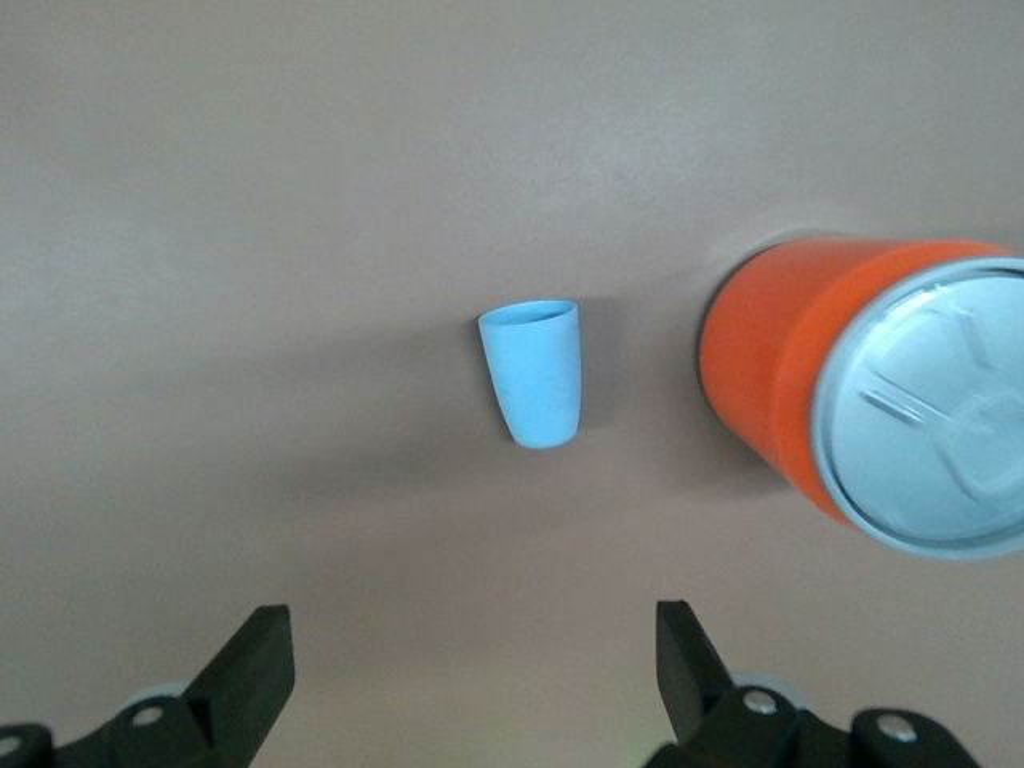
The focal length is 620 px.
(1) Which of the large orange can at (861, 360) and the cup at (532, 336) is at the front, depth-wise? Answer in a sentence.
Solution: Of the large orange can at (861, 360) and the cup at (532, 336), the lower depth value goes to the large orange can.
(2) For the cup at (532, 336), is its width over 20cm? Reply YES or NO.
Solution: NO
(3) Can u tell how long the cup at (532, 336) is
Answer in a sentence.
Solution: The physical length of the cup at (532, 336) comes to roughly 11.7cm.
